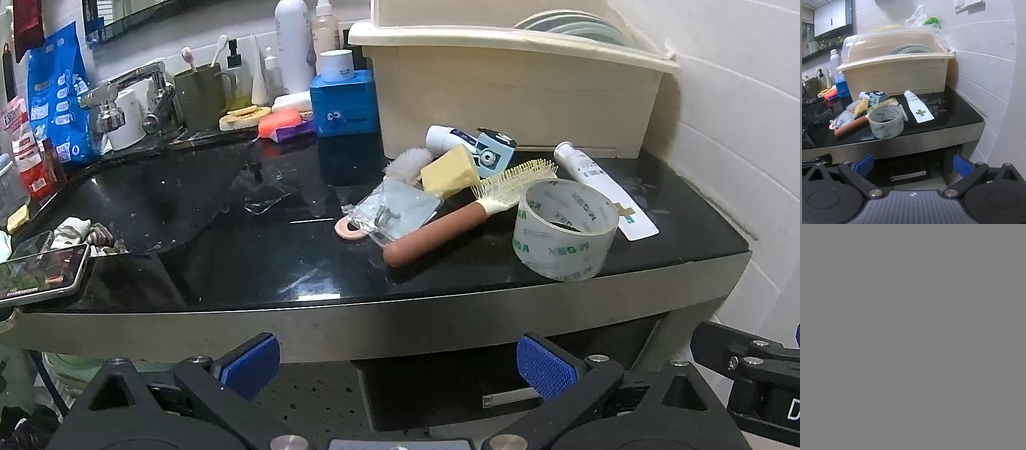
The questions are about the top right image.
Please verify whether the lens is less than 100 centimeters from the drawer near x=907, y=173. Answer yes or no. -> yes
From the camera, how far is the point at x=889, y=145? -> Roughly 30.8 centimeters.
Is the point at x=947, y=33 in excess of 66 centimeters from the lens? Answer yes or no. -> no
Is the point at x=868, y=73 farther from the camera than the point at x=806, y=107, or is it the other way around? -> The point at x=806, y=107 is further.
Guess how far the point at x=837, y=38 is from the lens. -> I'd say 53.7 centimeters.
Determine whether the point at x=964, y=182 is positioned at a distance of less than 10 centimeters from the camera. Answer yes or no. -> yes
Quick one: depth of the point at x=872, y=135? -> Depth: 30.4 centimeters.
